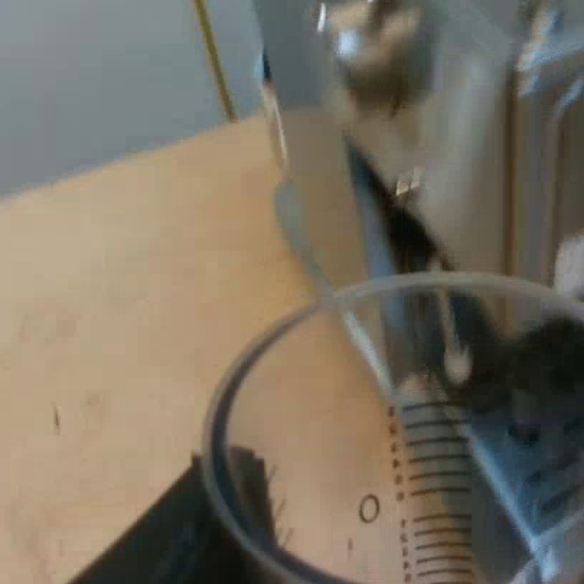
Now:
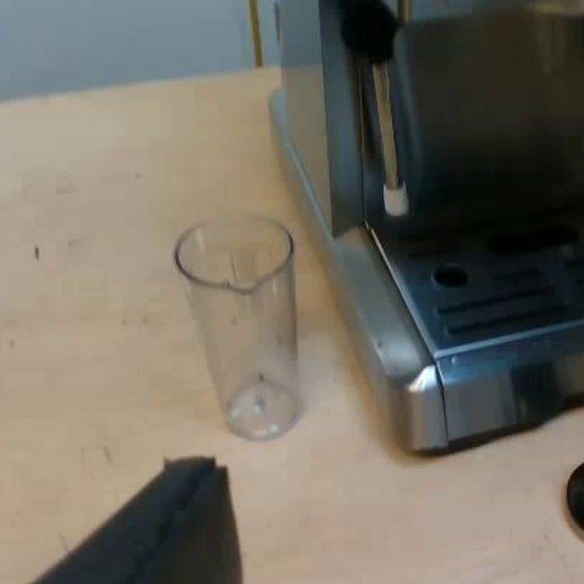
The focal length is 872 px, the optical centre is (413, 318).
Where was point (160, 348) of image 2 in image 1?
hidden
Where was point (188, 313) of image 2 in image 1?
hidden
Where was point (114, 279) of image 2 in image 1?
[150, 444]
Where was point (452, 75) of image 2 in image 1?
hidden
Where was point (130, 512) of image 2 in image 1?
on the gripper
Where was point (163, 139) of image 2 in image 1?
[157, 236]
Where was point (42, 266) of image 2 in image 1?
[66, 438]
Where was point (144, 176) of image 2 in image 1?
[150, 294]
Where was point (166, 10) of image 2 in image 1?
[103, 10]
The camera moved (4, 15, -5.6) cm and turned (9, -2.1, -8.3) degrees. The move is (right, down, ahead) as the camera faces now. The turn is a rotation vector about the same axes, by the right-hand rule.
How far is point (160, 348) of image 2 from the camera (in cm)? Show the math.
Same point in image 1: hidden, so can't triangulate
Depth ≈ 49.3 cm
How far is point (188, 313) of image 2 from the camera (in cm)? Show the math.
Same point in image 1: hidden, so can't triangulate
Depth ≈ 51.5 cm
